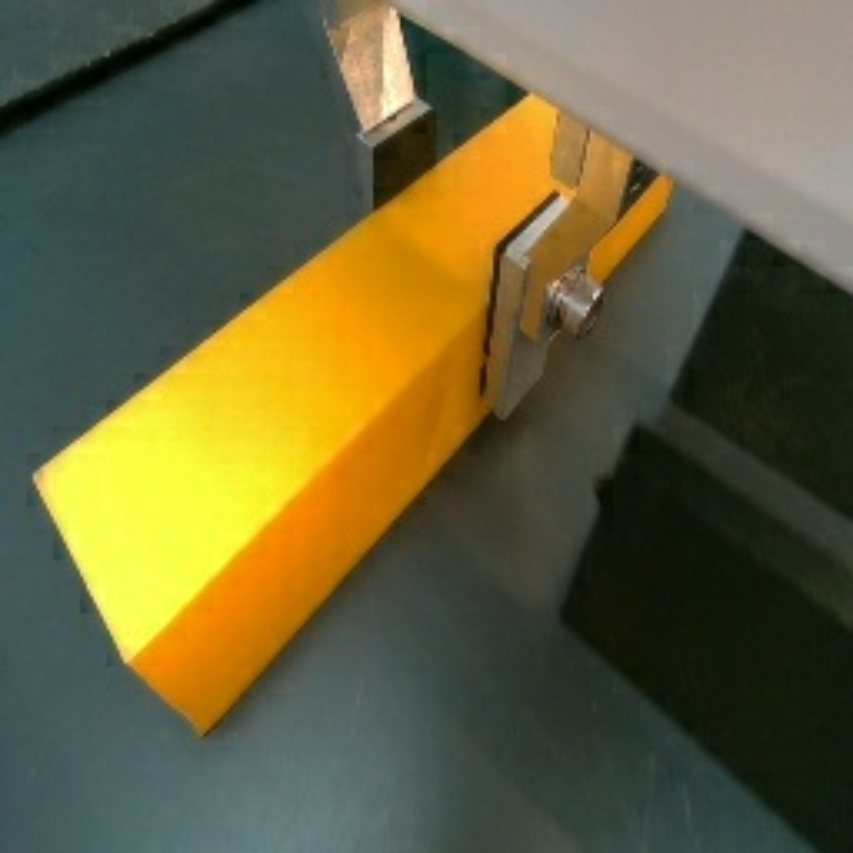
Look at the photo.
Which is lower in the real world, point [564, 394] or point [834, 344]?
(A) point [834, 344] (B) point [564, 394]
B
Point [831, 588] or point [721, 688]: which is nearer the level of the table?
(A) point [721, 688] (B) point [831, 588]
A
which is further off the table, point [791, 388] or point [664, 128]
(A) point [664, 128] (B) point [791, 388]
A
